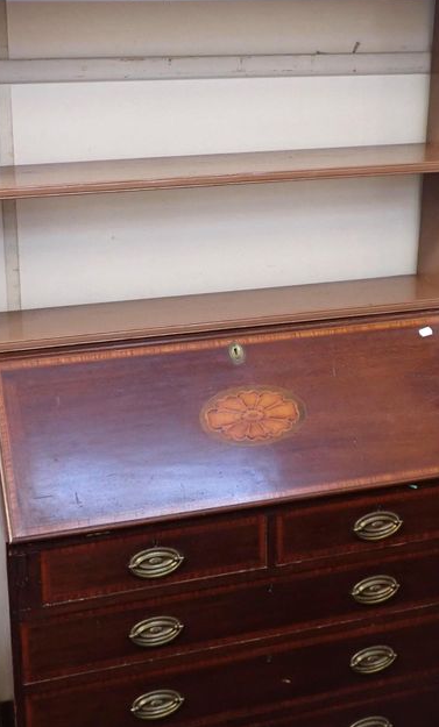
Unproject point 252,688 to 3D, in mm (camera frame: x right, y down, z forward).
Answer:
(66, 661, 2128)

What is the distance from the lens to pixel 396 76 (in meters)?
2.38

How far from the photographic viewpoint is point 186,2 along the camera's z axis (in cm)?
219

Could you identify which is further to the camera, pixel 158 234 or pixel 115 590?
pixel 158 234

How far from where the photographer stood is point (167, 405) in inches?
81.8

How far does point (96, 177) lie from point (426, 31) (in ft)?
3.00

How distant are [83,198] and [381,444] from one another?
0.84 metres

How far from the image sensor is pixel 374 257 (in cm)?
251

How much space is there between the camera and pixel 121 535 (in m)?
1.94

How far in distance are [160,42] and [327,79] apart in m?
0.41

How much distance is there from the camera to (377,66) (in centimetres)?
235

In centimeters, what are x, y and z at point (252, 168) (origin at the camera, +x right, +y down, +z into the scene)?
(7, -41, 213)

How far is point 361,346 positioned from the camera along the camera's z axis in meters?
2.24

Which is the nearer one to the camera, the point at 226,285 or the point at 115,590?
the point at 115,590

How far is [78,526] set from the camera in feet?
6.24

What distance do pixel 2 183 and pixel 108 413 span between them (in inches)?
19.8

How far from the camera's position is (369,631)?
2185mm

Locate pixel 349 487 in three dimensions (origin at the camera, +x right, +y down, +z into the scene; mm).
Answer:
(261, 248, 2058)

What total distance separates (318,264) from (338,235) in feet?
0.28

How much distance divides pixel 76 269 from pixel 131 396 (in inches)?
15.0
